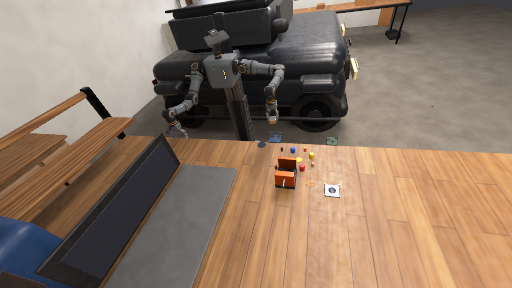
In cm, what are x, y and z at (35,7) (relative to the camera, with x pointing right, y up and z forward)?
(-291.0, 180.2, 262.9)

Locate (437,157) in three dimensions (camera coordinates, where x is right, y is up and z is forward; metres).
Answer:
(1.184, -0.088, 1.299)

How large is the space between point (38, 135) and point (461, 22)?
9.137 m

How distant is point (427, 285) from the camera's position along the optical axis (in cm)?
83.8

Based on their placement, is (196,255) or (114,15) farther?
(114,15)

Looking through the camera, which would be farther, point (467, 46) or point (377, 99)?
point (467, 46)

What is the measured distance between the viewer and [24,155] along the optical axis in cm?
199.6

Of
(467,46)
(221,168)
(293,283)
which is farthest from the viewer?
(467,46)

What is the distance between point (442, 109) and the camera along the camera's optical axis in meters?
2.902

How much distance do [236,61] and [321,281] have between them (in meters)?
1.559

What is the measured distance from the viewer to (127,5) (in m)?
3.895

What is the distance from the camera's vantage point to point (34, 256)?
2.787ft

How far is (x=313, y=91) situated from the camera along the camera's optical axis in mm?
2292

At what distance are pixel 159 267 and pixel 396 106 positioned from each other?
11.861 ft

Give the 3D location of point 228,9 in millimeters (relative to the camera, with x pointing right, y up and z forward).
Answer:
(-331, 1618, 2396)

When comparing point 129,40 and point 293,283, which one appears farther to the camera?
point 129,40

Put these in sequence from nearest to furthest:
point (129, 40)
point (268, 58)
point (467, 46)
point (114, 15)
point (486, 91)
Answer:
point (268, 58) < point (486, 91) < point (114, 15) < point (129, 40) < point (467, 46)

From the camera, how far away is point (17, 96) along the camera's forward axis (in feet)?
8.235

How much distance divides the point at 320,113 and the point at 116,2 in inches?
165.91

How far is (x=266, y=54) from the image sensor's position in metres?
2.449

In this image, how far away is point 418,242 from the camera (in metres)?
0.959

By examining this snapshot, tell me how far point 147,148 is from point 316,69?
6.339ft

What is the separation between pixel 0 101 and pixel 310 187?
11.993ft
